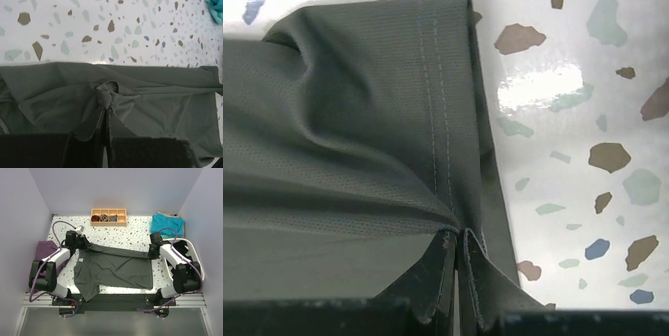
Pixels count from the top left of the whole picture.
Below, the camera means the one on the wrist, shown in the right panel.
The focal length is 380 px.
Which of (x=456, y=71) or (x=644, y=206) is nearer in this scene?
(x=456, y=71)

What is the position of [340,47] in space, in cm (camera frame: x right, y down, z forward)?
(-4.3, -4.9, 16.0)

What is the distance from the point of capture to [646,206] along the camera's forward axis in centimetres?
19.7

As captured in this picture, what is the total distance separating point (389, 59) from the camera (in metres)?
0.160

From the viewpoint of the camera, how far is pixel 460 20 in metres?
0.154

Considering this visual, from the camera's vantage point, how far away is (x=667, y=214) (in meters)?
0.199

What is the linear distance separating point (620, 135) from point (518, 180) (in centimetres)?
5.3

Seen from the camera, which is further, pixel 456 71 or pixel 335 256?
pixel 335 256

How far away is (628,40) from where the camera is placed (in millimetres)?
162

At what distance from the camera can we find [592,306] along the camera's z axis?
23.1 centimetres

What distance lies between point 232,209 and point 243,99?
0.048 metres

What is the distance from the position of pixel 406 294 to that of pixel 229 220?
4.72 inches

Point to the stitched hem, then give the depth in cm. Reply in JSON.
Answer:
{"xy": [434, 99], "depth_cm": 16.3}

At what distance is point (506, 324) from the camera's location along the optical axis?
0.105 feet

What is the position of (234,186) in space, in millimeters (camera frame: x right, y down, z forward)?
(-93, 8, 169)

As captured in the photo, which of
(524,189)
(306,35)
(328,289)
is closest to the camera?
(306,35)

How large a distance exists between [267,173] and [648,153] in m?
0.178

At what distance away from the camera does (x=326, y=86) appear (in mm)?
161
